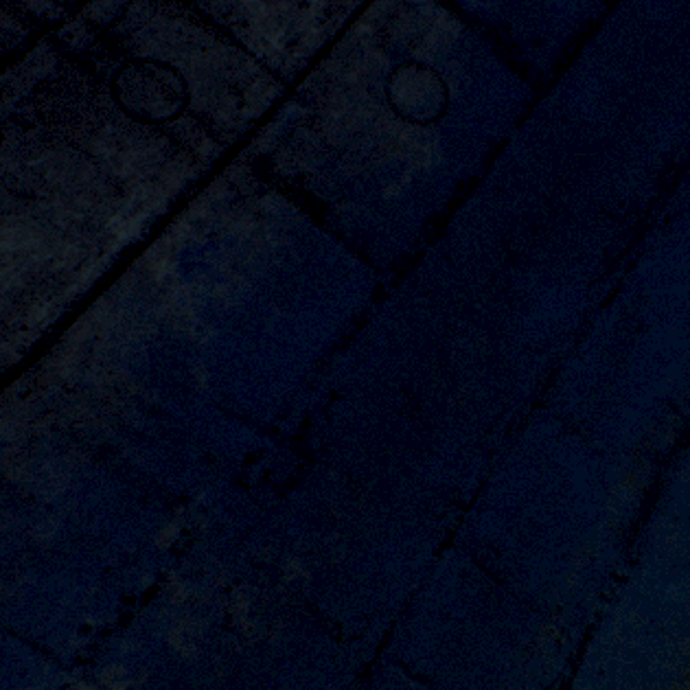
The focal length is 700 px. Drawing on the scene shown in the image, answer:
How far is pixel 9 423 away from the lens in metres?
1.05

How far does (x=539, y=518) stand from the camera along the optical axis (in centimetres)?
118

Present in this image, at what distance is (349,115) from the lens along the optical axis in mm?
1329

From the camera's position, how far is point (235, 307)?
119 cm

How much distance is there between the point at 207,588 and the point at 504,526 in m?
0.50

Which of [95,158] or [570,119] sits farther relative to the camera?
[570,119]

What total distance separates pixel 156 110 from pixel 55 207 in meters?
0.24

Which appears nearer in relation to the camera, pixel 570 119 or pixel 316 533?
pixel 316 533

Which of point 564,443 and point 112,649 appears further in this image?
point 564,443

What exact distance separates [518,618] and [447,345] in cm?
49

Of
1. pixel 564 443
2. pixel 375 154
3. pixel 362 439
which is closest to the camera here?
pixel 362 439

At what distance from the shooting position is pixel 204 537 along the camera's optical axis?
105 cm

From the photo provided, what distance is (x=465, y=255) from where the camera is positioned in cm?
130

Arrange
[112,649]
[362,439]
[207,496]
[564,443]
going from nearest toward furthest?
[112,649] < [207,496] < [362,439] < [564,443]

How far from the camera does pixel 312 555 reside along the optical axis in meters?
1.08

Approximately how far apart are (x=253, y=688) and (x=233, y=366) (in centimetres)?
49

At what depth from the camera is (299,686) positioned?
99cm

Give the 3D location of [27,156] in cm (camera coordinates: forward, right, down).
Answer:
(120, -47, -27)

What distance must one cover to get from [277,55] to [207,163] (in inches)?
9.4

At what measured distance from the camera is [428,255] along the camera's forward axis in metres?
1.30

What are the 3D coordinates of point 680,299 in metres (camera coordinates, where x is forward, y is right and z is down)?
(1.34, 0.66, -0.09)

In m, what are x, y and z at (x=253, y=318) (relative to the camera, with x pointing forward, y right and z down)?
(1.19, -0.14, -0.03)

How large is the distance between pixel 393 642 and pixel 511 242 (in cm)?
75
